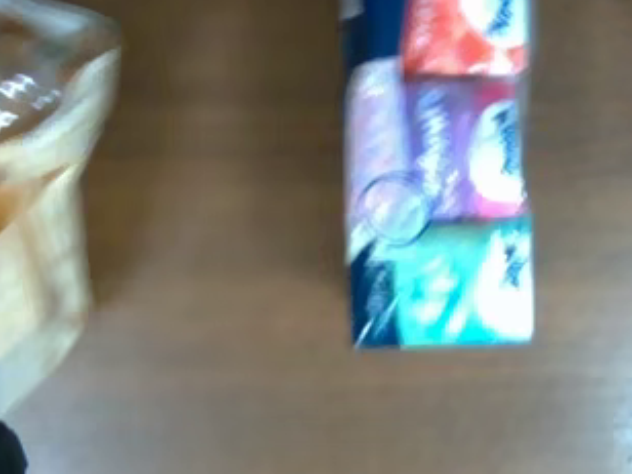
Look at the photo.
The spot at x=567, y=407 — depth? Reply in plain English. The camera is separated from the spot at x=567, y=407 by 0.324 m.
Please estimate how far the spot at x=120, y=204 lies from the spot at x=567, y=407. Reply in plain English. The straight-line distance between the spot at x=120, y=204 and the spot at x=567, y=407 is 0.235 m.
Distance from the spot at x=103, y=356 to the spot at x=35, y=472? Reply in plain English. The distance separating the spot at x=35, y=472 and the spot at x=103, y=356 is roughly 0.069 m.
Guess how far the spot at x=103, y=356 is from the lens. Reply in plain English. The camera depth at the spot at x=103, y=356 is 0.327 m.
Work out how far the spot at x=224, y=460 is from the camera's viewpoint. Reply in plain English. The estimated depth of the spot at x=224, y=460 from the camera is 0.337 m.
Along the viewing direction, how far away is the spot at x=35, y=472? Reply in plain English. Relative to the camera, the spot at x=35, y=472 sits at a depth of 0.342 m.
